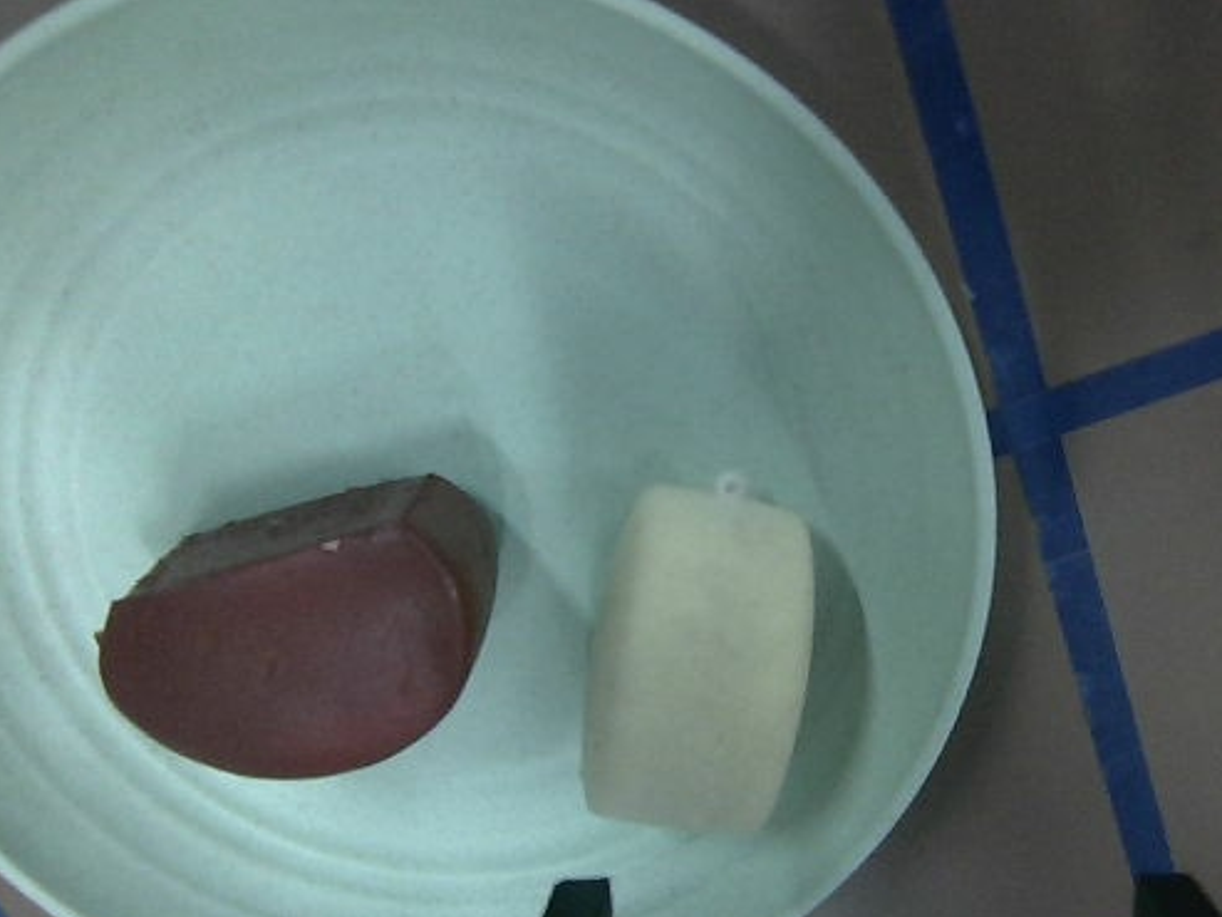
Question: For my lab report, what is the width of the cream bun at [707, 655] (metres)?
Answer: 0.039 metres

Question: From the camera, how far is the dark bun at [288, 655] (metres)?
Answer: 0.185 metres

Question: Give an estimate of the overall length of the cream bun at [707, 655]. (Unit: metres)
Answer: 0.065 metres

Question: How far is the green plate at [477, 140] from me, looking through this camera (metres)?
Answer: 0.196 metres

